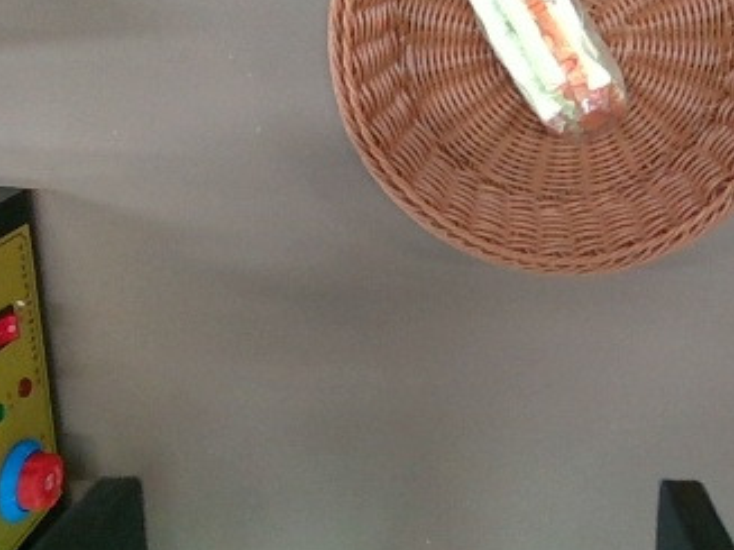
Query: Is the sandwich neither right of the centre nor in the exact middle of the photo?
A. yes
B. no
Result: B.
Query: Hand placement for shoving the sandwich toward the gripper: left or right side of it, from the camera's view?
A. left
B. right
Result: B.
